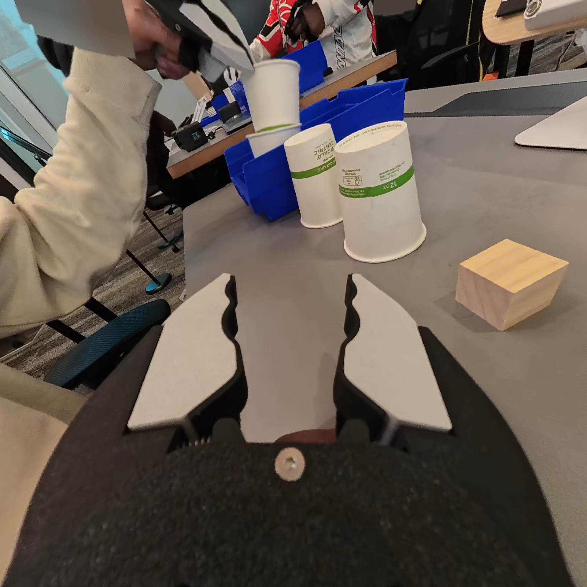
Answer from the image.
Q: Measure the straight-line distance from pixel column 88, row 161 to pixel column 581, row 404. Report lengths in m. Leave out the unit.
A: 0.536
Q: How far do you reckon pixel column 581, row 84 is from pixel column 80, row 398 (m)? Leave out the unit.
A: 0.879
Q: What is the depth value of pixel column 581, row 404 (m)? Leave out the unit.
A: 0.130
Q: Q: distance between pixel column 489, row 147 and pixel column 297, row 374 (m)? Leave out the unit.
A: 0.409
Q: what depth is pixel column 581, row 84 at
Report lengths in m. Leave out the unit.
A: 0.381
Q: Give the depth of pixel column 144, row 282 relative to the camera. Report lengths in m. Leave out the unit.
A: 2.240
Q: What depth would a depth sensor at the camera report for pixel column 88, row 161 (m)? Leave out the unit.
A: 0.337
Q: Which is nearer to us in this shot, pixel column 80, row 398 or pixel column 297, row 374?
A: pixel column 297, row 374
